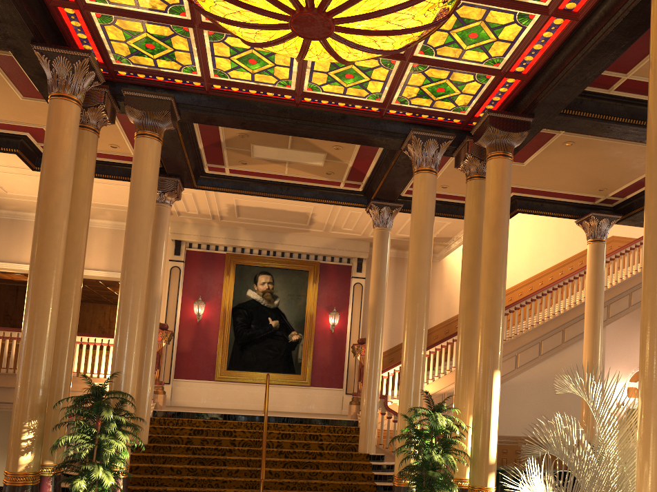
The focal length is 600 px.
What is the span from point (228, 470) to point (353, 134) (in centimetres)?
594

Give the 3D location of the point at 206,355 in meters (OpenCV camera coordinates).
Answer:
(-3.21, 2.90, 15.92)

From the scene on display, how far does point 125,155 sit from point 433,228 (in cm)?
611

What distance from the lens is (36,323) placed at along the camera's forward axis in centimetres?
713

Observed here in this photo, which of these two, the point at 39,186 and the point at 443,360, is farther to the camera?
the point at 443,360

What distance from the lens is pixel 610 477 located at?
3.34m

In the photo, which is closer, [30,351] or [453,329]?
[30,351]

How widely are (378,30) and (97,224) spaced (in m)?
12.2

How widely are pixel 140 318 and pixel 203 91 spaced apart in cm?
331

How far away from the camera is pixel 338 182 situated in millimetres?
12234

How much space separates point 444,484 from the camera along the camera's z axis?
7481mm

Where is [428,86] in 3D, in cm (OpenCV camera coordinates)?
(133, -210, 845)

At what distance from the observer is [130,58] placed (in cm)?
849

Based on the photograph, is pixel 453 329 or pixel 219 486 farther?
pixel 453 329

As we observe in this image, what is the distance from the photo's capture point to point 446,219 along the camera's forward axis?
14.3 metres

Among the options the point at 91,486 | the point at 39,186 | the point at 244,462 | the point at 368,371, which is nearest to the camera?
the point at 91,486

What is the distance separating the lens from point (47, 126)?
305 inches

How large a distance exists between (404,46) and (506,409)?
877 centimetres

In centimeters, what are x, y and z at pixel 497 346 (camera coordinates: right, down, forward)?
(225, 130, 768)

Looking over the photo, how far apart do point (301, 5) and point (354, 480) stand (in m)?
7.66

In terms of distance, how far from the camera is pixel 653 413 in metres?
2.88

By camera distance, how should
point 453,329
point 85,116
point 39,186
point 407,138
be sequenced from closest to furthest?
point 39,186 → point 85,116 → point 407,138 → point 453,329

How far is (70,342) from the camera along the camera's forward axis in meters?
7.99
